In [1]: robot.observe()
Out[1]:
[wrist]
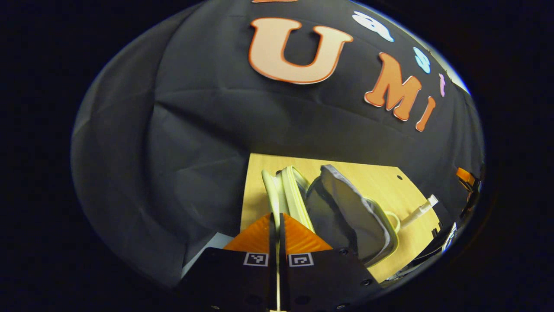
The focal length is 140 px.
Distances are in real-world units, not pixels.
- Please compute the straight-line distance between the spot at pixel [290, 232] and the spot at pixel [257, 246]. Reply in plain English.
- Approximately 1.3 inches.
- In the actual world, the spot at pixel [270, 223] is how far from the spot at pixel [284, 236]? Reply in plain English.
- Somewhere around 0.9 inches.
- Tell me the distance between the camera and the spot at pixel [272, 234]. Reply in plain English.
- Estimated at 3.8 inches.
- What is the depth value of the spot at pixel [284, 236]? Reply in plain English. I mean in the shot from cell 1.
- Looks like 3.8 inches.
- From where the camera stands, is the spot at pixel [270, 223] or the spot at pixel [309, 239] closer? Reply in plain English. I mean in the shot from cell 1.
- The spot at pixel [309, 239].
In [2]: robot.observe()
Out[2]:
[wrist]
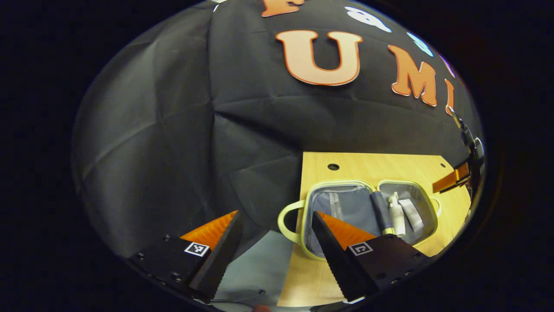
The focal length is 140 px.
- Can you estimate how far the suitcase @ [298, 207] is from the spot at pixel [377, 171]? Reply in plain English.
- It comes to 18.6 inches.
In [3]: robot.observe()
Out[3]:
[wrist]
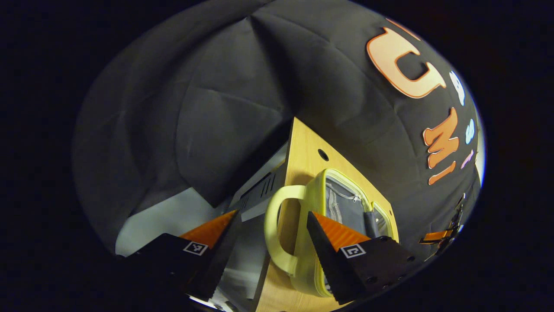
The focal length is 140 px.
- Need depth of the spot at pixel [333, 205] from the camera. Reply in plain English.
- 10.1 inches, roughly.
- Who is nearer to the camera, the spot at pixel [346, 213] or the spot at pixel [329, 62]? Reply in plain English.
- The spot at pixel [346, 213] is the nearer one.
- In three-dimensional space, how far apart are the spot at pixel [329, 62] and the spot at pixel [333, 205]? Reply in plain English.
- I'd say 18.7 inches.
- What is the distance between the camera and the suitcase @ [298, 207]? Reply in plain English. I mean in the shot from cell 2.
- 15.0 inches from the camera.
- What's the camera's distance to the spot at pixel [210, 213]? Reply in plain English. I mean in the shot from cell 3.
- 27.7 inches from the camera.
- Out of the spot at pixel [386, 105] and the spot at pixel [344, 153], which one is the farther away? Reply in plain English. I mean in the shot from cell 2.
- The spot at pixel [344, 153] is farther.
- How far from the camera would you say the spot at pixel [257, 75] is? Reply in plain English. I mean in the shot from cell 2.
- I'd estimate 18.9 inches.
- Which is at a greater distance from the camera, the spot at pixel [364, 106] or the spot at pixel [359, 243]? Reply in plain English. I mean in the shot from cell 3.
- The spot at pixel [364, 106] is more distant.
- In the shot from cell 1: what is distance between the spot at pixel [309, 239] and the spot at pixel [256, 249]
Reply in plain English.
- Best guess: 1.6 inches.
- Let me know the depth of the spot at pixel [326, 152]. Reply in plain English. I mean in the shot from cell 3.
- 20.6 inches from the camera.
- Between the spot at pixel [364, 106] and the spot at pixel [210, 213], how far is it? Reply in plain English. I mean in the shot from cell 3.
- That's roughly 38.4 inches.
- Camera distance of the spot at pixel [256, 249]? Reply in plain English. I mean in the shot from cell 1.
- 2.9 inches or so.
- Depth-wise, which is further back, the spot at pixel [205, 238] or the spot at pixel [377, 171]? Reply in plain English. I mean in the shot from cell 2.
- The spot at pixel [377, 171], I'd say.
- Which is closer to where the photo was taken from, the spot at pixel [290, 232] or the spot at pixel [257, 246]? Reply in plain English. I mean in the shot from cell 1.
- The spot at pixel [257, 246], it seems.
